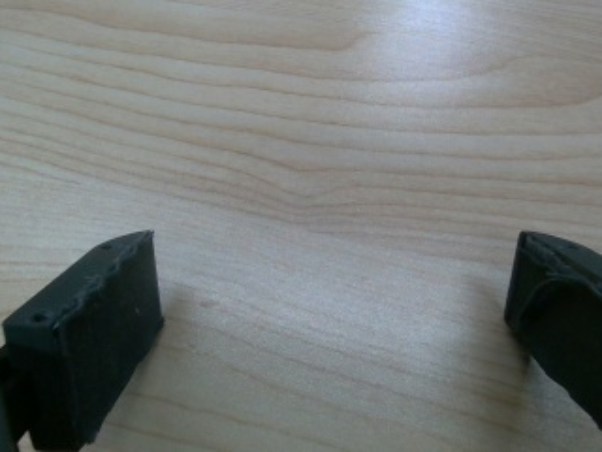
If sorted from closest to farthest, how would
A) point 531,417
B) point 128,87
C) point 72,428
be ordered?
point 72,428
point 531,417
point 128,87

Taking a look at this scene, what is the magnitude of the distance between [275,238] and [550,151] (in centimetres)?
9.0

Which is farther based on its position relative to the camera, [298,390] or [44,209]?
[44,209]

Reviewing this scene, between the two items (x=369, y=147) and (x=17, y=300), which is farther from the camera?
(x=369, y=147)

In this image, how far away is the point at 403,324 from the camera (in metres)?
0.103

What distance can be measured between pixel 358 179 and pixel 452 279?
39 mm

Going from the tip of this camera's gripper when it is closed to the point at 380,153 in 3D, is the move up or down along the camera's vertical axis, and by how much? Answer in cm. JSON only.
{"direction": "up", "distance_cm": 2.9}

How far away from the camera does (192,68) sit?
0.468ft

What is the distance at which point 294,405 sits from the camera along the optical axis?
0.094 meters

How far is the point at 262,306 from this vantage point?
0.343 ft

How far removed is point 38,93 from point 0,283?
2.69 inches

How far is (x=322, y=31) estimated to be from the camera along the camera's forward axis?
0.152m

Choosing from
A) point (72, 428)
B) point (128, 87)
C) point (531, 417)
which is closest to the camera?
point (72, 428)

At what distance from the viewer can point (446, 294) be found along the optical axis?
106mm

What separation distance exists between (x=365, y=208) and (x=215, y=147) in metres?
0.050

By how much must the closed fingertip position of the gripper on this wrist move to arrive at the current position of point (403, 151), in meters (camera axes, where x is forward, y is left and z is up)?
(0.015, -0.024, 0.029)

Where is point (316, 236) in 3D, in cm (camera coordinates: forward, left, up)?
(11.4, -0.4, -0.3)

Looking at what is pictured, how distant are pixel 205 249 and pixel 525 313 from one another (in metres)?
0.078

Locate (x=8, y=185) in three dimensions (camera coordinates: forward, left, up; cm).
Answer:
(12.0, 8.7, 1.2)

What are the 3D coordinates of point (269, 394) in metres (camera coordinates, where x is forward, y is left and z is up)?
(0.095, 0.007, -0.039)

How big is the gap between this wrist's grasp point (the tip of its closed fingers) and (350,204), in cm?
1.5

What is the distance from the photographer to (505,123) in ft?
0.435

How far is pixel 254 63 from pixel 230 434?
0.384 feet

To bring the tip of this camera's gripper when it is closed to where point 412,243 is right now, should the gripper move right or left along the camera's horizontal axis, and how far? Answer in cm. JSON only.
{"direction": "right", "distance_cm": 2.3}

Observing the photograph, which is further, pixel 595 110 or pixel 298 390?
pixel 595 110

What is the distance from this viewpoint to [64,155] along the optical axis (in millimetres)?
125

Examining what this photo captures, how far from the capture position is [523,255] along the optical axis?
0.081 meters
